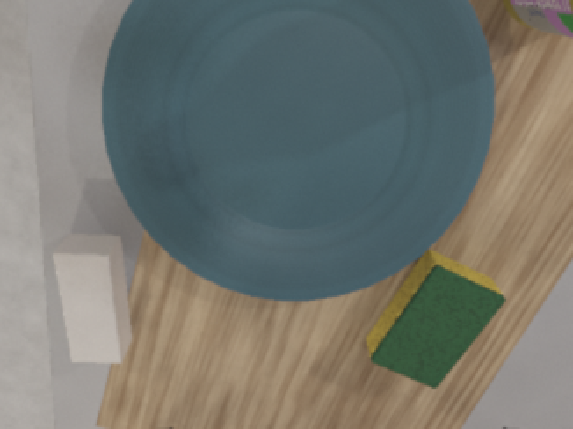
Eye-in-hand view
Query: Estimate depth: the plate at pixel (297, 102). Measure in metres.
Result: approximately 0.366m
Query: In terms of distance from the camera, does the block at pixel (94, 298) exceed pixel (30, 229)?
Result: no
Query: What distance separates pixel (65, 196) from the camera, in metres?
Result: approximately 0.394m
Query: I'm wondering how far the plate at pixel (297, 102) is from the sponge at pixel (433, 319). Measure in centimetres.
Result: approximately 17.7cm
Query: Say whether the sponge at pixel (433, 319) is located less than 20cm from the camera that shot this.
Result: no
